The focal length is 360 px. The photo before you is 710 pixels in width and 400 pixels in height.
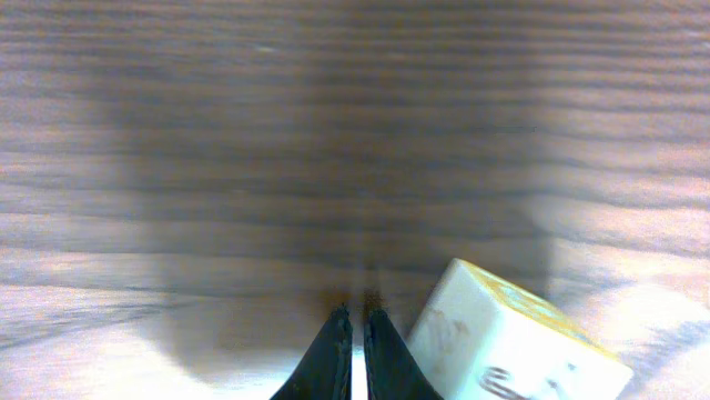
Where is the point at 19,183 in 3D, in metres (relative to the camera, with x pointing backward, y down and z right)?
(-0.088, -0.004, -0.083)

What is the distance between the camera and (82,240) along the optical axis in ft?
0.297

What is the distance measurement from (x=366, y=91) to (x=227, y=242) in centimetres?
5.2

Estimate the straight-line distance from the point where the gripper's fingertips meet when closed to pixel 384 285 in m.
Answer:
0.014

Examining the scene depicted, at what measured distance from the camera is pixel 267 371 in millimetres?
99

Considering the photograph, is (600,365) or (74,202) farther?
(74,202)

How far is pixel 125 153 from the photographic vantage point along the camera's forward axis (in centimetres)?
8.8

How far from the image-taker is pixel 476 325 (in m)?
0.073

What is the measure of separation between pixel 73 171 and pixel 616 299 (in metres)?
0.146

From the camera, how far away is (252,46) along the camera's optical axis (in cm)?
8.5

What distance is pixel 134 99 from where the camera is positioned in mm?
86

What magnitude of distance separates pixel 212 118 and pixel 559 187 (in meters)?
0.089

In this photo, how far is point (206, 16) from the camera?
0.273ft

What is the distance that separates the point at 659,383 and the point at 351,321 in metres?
0.092

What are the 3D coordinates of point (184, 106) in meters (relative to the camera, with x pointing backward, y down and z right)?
(-0.086, -0.023, -0.042)

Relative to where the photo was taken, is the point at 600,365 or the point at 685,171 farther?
the point at 685,171

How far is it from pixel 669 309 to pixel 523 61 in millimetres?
81

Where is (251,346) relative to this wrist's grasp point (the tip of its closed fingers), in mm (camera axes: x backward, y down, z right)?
(-2, 6, -28)

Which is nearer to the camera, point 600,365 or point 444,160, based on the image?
point 600,365

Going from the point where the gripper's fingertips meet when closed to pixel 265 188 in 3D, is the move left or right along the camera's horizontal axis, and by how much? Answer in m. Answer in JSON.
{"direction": "left", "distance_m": 0.022}

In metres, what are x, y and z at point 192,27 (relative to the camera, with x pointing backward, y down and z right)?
(-0.083, -0.040, -0.039)

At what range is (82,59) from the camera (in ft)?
0.274

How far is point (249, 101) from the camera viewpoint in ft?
0.284

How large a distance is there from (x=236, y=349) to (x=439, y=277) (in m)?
0.058
